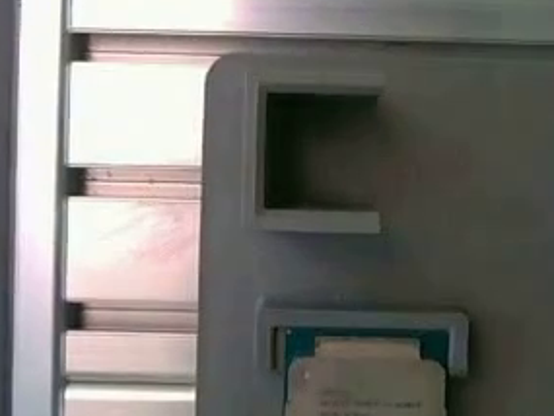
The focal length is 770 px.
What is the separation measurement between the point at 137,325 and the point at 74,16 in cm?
9.3

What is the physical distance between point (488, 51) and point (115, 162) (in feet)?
0.378

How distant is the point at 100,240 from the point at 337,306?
72 mm

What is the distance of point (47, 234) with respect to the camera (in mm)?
231

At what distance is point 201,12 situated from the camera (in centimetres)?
22.6

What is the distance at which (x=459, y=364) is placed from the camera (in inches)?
8.31

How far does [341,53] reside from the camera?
22.5 centimetres

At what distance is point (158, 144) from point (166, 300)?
0.046 meters

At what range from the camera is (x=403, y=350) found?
0.209 meters

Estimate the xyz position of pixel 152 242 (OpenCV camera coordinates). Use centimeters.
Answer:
(-3.6, 1.0, 23.0)

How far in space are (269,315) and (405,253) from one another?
0.142ft

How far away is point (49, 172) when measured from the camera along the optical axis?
9.06 inches

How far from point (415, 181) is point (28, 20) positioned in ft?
0.403

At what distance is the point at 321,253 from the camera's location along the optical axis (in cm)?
22.3

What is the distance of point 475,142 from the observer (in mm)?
220

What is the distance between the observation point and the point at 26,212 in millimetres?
231

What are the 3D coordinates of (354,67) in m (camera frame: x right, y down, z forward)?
(0.023, -0.041, 0.222)

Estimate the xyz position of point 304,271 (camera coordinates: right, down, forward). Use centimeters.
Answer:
(0.8, 1.8, 22.3)
